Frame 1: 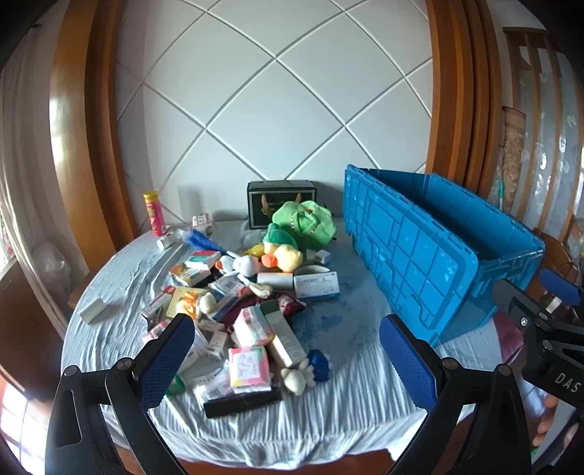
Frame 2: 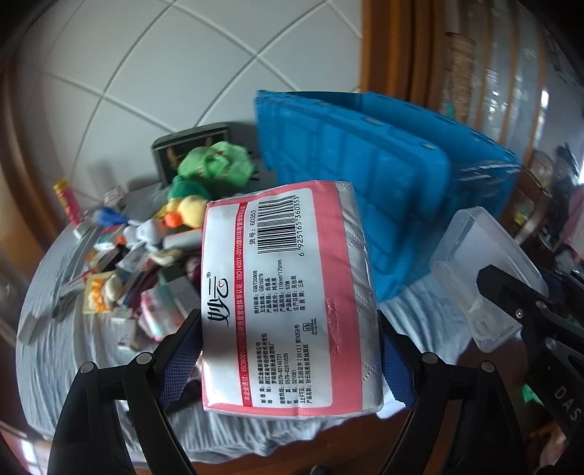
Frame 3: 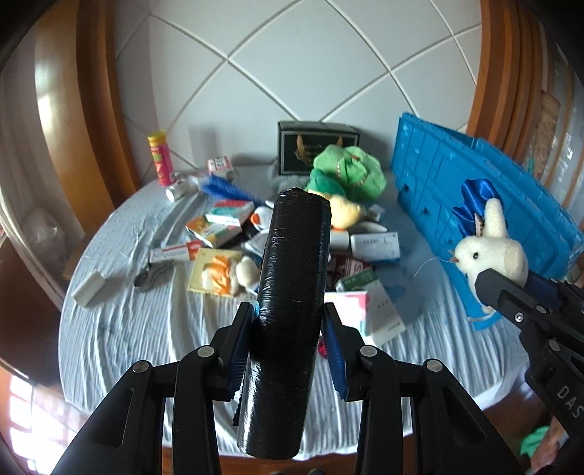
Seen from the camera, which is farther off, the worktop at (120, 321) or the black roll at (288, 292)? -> worktop
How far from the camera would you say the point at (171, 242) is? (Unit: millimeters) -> 517
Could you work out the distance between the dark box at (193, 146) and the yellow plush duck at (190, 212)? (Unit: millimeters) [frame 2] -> 334
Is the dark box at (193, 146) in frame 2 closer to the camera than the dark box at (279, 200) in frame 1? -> Yes
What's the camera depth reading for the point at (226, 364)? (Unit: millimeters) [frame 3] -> 73
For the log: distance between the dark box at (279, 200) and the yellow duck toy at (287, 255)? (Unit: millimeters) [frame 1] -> 326
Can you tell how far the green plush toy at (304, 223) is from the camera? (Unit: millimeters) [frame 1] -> 749
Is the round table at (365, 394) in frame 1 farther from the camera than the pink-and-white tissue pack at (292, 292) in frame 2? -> Yes
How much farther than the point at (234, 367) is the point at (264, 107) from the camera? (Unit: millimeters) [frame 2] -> 378
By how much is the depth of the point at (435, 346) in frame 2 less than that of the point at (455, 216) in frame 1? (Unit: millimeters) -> 315
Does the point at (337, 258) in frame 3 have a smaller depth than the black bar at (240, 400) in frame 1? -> No
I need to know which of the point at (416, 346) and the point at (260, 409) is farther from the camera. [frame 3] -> point at (416, 346)
